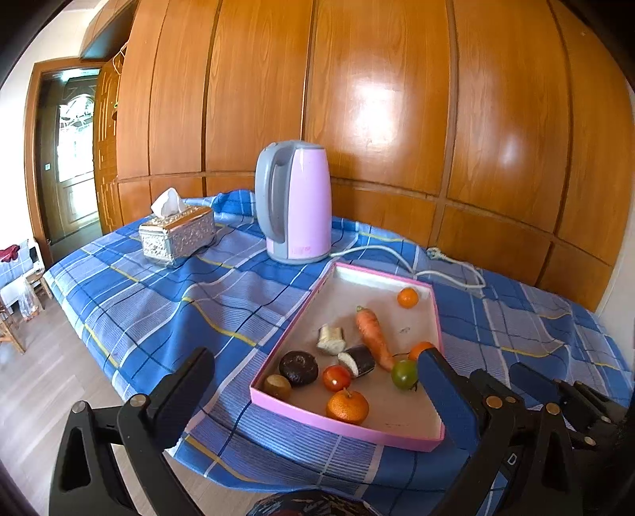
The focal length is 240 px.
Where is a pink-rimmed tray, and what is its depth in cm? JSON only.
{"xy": [285, 337], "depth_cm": 27.5}
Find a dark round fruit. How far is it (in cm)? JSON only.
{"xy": [299, 367], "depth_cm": 23.6}
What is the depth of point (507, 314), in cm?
38.3
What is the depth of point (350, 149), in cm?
56.4
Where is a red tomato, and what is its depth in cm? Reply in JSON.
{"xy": [335, 376], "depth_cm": 23.0}
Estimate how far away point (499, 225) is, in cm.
50.1
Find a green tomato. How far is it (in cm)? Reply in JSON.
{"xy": [404, 374], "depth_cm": 23.2}
